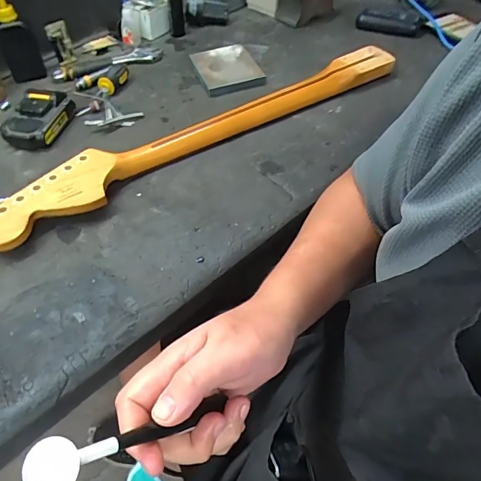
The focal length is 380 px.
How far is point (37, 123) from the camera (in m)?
0.555
